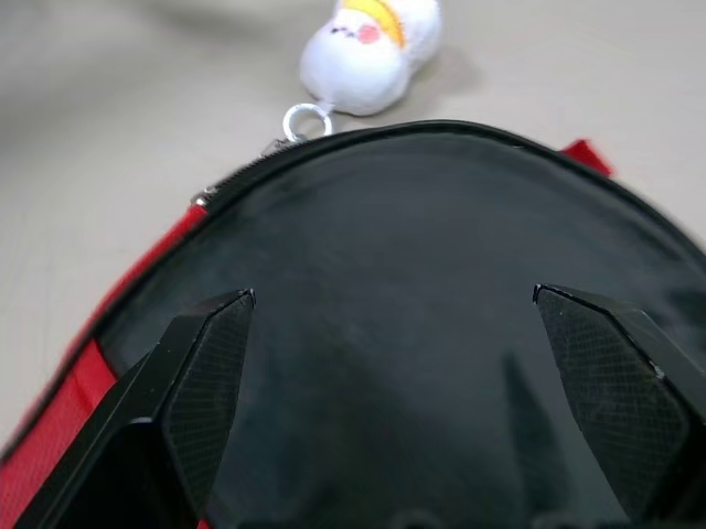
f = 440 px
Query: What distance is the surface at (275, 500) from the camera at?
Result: roughly 94 mm
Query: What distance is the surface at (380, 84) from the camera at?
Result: roughly 183 mm
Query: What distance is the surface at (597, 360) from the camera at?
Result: roughly 80 mm
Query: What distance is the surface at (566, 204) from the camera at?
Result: roughly 156 mm
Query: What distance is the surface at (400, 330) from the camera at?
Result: roughly 116 mm
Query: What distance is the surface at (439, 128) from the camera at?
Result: roughly 167 mm
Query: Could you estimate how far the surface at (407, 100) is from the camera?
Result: roughly 199 mm
